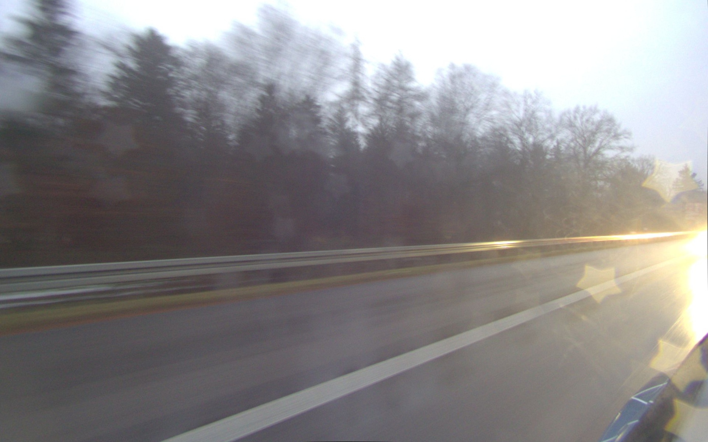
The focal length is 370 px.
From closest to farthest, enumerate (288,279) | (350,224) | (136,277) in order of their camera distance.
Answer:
(136,277)
(288,279)
(350,224)

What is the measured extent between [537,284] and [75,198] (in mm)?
11336

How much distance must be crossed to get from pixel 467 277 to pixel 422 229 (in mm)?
8902

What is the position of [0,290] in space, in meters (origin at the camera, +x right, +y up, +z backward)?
(-4.68, -0.94, -4.91)

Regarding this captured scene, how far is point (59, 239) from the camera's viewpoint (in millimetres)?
8794

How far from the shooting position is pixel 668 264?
13564 mm

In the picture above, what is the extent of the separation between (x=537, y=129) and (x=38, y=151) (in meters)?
61.8

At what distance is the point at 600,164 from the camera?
61.6 m

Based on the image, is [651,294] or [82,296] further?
[82,296]

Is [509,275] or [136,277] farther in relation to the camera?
[509,275]

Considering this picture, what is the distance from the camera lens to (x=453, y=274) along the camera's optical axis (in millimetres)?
10128

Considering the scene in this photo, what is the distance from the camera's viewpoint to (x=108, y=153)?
9.29m

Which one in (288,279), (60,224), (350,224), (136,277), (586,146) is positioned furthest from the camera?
(586,146)

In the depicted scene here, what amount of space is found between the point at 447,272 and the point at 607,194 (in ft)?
201

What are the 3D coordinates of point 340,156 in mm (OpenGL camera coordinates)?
(-501, 3355, -21118)

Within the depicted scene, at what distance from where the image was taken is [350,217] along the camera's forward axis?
55026mm

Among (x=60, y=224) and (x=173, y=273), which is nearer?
(x=173, y=273)

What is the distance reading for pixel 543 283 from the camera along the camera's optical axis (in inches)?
353

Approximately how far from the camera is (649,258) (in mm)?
15745

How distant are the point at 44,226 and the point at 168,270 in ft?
17.6

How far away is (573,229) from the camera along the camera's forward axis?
3165 cm

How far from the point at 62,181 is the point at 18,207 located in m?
1.00

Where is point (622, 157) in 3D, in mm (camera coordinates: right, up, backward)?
(45474, 9529, -60962)
